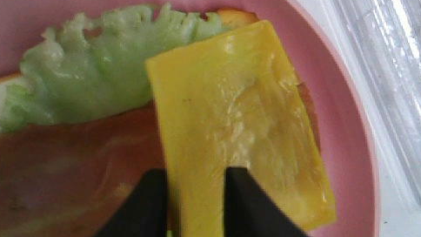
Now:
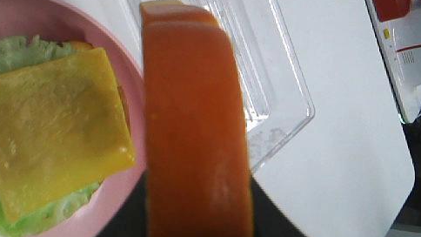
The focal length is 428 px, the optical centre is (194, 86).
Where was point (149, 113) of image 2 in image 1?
moved
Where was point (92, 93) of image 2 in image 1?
[257, 97]
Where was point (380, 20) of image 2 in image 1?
out of view
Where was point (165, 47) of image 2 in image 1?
moved
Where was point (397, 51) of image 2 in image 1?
out of view
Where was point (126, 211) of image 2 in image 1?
on the gripper
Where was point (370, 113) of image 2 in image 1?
out of view
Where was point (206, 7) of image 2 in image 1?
out of view
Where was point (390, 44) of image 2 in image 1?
out of view
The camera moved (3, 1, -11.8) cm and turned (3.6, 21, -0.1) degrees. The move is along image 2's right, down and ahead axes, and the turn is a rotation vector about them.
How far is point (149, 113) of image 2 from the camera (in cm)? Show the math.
Match in image 1: it moved, so can't triangulate
Depth by eye ≈ 7.8 cm
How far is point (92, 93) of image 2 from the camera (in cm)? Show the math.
Match in image 1: (257, 97)
Lens distortion: small
With the camera's turn undone = (257, 97) rotated by (-3.6, -21, 0.1) degrees = (98, 125)
Shift in y = 125 − 93 = 32 px
Pixels from centre = 125 − 86 = 39 px
Depth = (focal length × move down − pixels from centre × move ahead) ÷ shift = (428 × 1 − 39 × (-11.8)) ÷ 32 = (428 − (-460.2)) ÷ 32 = 888.2 ÷ 32 = 27.8 cm
